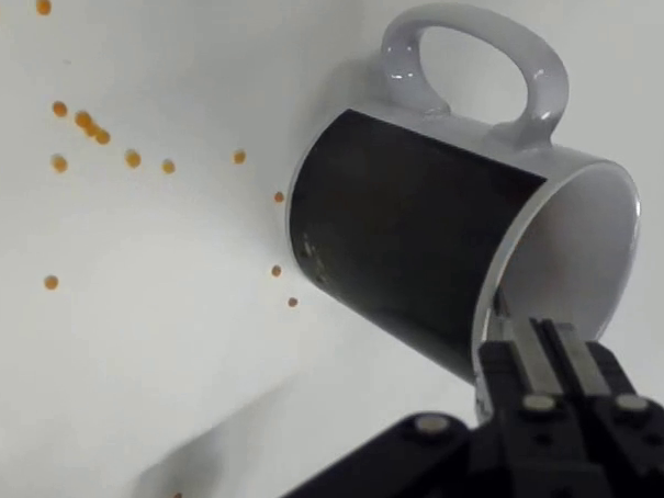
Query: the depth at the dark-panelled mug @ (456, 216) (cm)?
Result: Roughly 22.9 cm.
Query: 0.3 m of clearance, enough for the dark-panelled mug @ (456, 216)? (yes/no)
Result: Yes.
